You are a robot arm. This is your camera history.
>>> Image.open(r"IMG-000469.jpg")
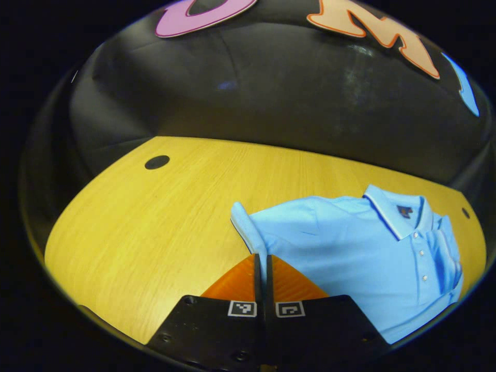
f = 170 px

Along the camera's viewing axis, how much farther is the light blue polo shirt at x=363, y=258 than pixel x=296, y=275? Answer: ~29 mm.
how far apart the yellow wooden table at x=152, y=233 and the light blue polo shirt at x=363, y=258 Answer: ~241 mm.
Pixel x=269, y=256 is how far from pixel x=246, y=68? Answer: ~324 mm.
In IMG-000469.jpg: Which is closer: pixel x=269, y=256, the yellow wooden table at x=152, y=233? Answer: Pixel x=269, y=256.
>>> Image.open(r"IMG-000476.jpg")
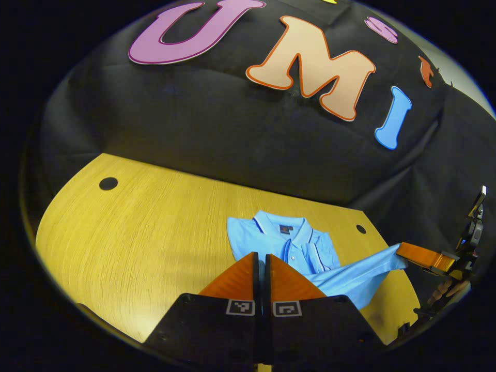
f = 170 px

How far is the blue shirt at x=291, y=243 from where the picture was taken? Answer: ~325 mm.
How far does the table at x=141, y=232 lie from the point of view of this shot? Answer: ~254 mm.
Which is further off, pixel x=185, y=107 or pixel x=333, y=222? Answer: Pixel x=333, y=222.
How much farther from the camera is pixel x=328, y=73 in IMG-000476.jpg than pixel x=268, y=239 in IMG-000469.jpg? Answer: 123 mm.
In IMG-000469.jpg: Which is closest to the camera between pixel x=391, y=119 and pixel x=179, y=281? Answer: Pixel x=179, y=281.
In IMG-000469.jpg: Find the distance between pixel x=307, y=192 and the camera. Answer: ~218 mm.
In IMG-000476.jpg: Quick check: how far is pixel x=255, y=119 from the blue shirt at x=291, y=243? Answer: ~328 mm.
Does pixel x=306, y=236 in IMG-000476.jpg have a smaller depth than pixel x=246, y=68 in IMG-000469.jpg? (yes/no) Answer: No.
